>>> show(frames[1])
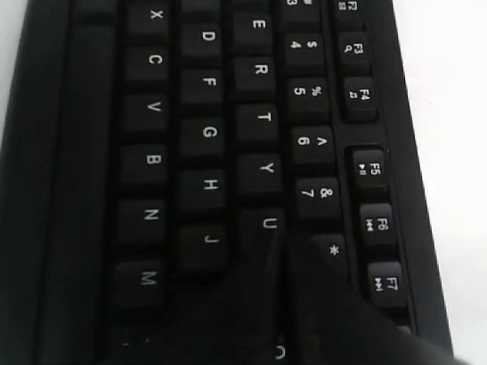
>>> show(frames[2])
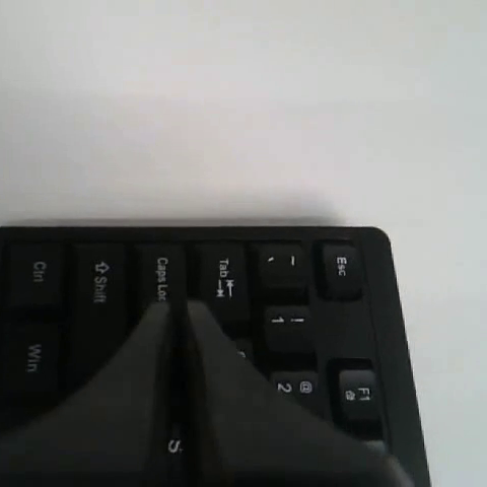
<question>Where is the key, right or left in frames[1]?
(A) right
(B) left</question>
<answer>(A) right</answer>
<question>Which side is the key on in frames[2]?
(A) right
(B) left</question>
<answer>(B) left</answer>
